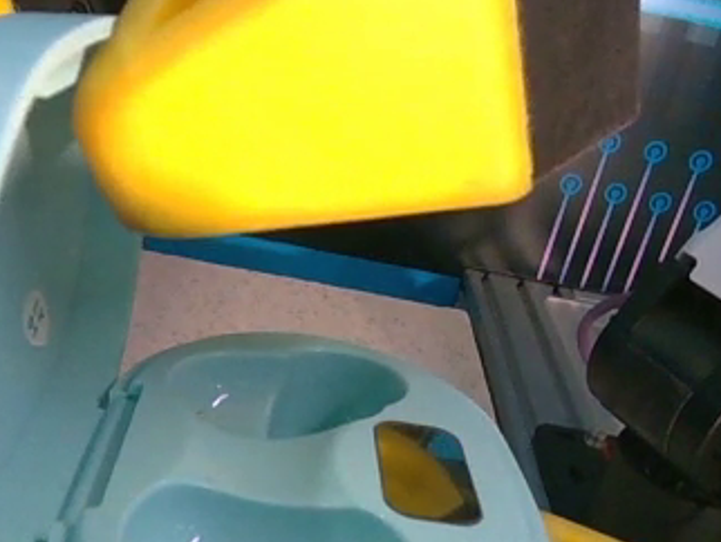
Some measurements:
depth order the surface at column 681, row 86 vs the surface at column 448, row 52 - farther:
surface at column 681, row 86
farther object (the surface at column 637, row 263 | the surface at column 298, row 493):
surface at column 637, row 263
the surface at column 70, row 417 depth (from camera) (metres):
0.07
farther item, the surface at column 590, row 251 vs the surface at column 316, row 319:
surface at column 590, row 251
